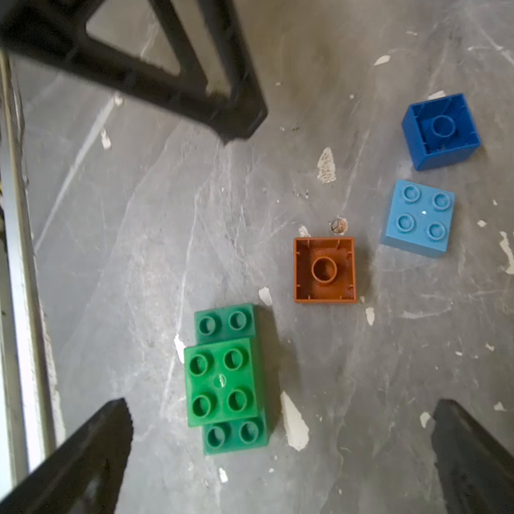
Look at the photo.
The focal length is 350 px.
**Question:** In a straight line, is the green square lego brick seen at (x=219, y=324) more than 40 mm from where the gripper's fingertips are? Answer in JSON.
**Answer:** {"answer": true}

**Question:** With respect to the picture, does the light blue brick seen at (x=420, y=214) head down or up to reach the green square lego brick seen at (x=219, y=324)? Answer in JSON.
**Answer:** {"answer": "down"}

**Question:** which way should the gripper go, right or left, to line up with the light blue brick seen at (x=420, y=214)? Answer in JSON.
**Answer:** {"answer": "right"}

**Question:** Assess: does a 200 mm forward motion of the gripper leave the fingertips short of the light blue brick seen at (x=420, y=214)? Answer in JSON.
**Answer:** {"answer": false}

